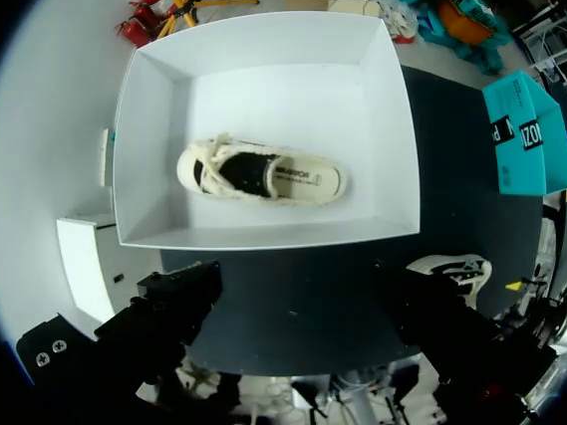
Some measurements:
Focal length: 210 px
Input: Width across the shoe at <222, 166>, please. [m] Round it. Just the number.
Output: 0.07
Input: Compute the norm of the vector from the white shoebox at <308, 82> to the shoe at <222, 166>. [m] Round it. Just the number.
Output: 0.21
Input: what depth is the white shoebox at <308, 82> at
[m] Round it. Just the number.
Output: 0.34
